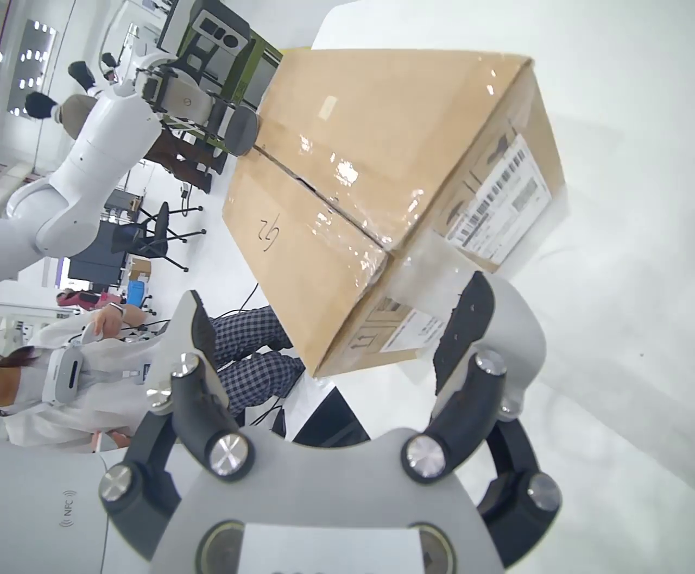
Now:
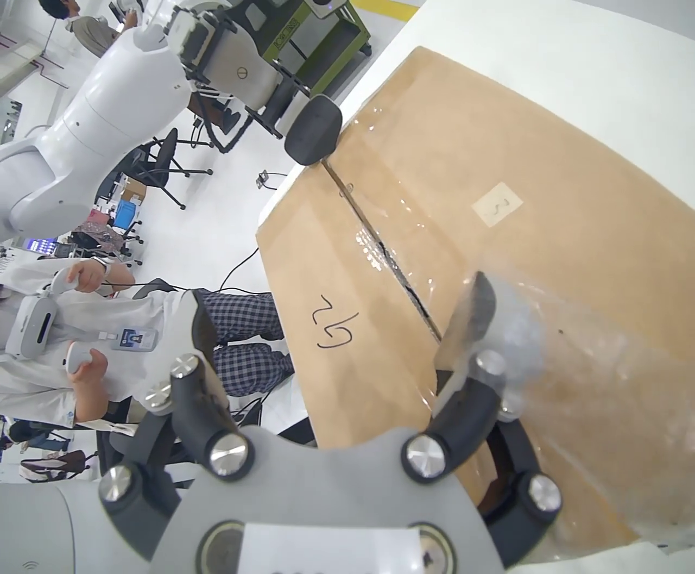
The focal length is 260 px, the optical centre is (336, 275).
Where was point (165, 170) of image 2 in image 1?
[163, 240]
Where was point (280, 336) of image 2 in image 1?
[286, 341]
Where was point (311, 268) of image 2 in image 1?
[252, 208]
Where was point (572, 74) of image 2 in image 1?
[416, 38]
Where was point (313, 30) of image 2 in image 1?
[262, 87]
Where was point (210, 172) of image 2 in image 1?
[204, 231]
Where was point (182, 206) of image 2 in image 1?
[185, 269]
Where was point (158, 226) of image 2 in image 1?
[167, 294]
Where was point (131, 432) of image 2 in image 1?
hidden
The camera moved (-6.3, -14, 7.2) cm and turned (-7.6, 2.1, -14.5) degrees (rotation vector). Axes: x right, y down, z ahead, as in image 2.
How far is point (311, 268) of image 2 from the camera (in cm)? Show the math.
Match in image 1: (252, 208)
Lens distortion: small
Corrected for the turn = (252, 208) rotated by (7.6, -2.1, 14.5) degrees = (262, 147)
Disparity in y = 147 − 268 = -121 px
Pixels from centre = 147 − 275 = -128 px
Depth = (focal length × move down − pixels from centre × move ahead) ÷ disparity = (260 × (-14) − (-128) × 7.2) ÷ (-121) = (-3640 − (-921.6)) ÷ (-121) = -2718.4 ÷ (-121) = 22.5 cm
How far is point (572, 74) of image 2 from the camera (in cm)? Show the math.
Match in image 1: (416, 38)
Lens distortion: too large to triangulate
Depth ≈ 25.3 cm
